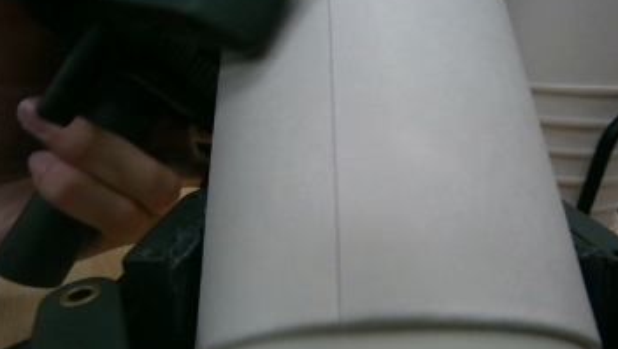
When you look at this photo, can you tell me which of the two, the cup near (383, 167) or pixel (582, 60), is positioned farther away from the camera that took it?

pixel (582, 60)

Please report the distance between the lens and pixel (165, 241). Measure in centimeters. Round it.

approximately 7 centimeters

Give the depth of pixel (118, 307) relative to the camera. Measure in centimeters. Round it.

approximately 6 centimeters

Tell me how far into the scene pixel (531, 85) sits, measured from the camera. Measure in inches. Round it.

approximately 7 inches

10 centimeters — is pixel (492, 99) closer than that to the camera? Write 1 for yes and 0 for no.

1

